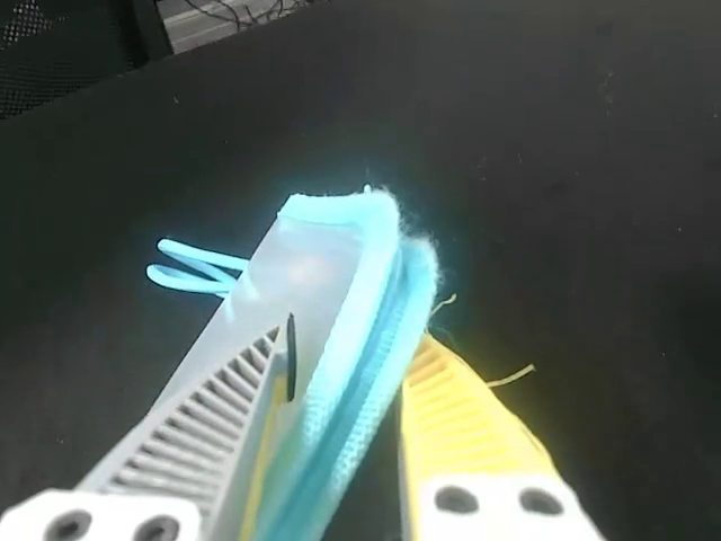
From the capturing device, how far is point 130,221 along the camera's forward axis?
317mm

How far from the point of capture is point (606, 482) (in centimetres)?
22.9

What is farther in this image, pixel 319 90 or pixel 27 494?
pixel 319 90

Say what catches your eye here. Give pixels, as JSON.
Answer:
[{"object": "blue pouch", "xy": [393, 271]}]

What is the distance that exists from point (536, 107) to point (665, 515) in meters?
0.241

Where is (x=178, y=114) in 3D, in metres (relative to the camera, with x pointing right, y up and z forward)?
(-0.118, 0.104, 0.358)

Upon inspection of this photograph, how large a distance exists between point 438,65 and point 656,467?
27.5 centimetres

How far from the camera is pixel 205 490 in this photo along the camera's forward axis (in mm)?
80

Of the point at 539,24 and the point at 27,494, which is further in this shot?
the point at 539,24

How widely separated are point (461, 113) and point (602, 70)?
102 mm

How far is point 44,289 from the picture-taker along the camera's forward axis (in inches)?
11.78

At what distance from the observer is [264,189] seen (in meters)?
0.321

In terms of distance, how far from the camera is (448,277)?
28.3cm

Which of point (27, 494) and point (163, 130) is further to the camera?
point (163, 130)

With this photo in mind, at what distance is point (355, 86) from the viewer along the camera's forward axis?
1.175 ft

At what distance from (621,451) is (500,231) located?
0.126 meters

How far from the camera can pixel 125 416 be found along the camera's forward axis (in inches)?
10.25

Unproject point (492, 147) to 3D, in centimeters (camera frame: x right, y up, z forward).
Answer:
(9.1, 7.4, 32.4)
